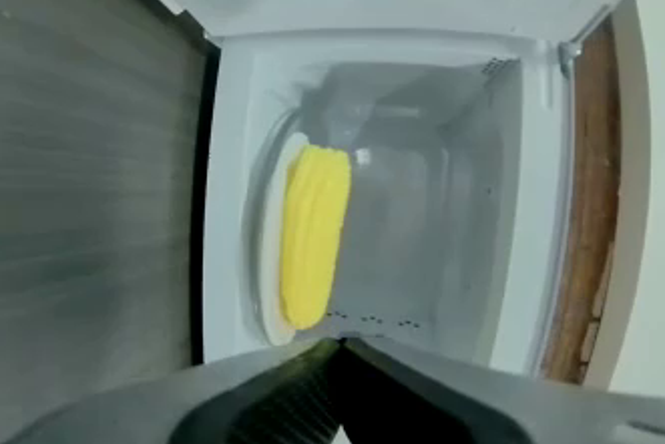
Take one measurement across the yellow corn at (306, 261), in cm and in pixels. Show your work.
True size ≈ 15.7 cm
Edge pixels: (297, 328), (323, 147)
Size in the image = √((323 - 297)² + (328 - 147)²) = 183 px
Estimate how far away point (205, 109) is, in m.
0.215
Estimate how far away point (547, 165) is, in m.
0.164
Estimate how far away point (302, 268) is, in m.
0.236
